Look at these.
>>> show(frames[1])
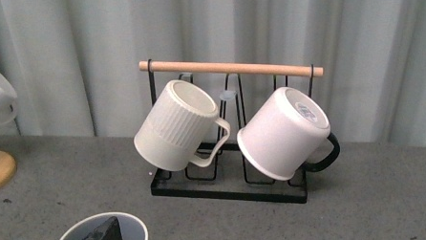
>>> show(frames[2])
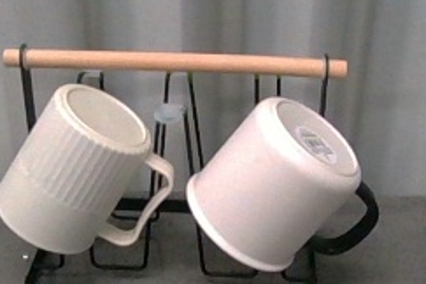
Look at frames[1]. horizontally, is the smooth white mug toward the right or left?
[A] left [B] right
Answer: [B]
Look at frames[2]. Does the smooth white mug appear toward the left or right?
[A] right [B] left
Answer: [A]
